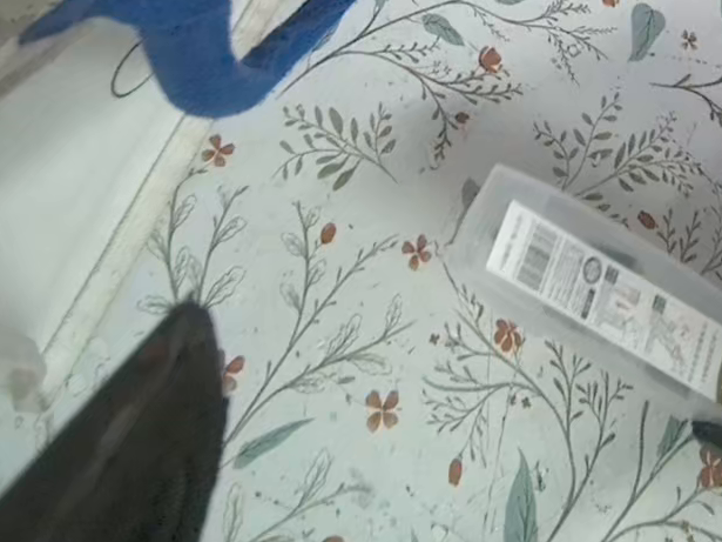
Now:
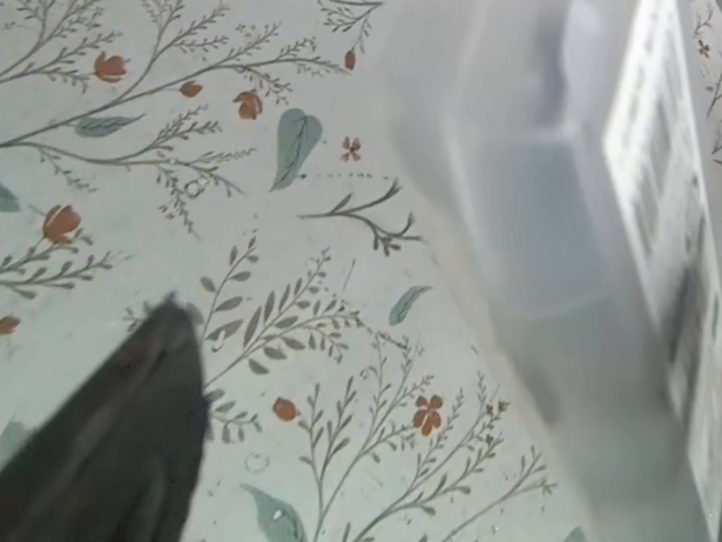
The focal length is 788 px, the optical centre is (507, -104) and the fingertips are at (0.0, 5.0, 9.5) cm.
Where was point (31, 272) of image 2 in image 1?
[473, 86]
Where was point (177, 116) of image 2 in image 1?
out of view
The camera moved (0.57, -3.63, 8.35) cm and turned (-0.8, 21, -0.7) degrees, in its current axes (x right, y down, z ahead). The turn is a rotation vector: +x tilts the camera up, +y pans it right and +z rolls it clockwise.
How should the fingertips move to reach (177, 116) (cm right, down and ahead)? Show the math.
Match in image 1: out of view, so can't triangulate
Depth by eye ≈ 29.9 cm
Right of the camera ≈ -12.5 cm
Down from the camera ≈ 7.8 cm
From the fingertips = (right, down, depth) - fingertips = (-12.5, 7.8, 29.9) - (0.0, 5.0, 9.5) = (-12.5, 2.8, 20.4) cm
Would closing now pinch that exact spot? no
